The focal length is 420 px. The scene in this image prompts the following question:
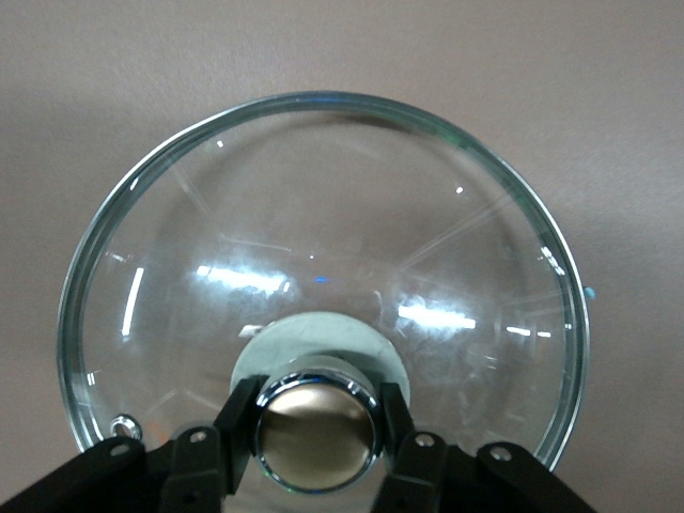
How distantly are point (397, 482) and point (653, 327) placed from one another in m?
0.200

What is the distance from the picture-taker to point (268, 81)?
8.01 inches

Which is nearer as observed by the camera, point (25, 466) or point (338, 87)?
point (338, 87)

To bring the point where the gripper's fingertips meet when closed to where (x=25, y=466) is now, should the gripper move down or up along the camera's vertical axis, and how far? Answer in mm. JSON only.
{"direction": "down", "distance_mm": 68}

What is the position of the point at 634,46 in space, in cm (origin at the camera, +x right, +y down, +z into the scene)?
(13.4, -10.0, 19.1)

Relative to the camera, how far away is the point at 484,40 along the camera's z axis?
194 millimetres

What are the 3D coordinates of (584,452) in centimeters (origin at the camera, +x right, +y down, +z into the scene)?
(13.7, 11.0, 23.6)

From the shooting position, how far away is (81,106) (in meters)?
0.212

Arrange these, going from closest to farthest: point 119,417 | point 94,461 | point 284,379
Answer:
point 94,461 → point 284,379 → point 119,417

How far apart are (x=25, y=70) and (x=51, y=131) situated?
31 millimetres

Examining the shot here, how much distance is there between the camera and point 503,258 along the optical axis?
0.194 metres

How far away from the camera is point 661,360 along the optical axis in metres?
0.222

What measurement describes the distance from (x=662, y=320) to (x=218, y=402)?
234 millimetres

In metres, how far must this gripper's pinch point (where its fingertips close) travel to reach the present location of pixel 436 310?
0.076

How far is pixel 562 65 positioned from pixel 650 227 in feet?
0.302

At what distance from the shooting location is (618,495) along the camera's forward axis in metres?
0.241

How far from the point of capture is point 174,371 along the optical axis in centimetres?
20.5

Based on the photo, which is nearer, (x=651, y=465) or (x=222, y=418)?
(x=222, y=418)

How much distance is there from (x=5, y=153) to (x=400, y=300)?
0.222 m

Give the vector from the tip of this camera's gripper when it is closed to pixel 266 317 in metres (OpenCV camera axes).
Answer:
(-0.028, -0.034, 0.039)

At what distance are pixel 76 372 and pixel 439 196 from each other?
181 mm

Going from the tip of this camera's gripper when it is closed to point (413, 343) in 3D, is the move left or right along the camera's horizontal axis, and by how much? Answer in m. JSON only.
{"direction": "right", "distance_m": 0.043}

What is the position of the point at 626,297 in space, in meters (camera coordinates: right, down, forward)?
(0.148, 0.019, 0.216)

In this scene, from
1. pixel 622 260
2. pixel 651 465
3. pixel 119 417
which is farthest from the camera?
pixel 651 465

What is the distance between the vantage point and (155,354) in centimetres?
20.3

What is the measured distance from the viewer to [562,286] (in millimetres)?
187

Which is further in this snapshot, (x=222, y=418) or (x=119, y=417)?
(x=119, y=417)
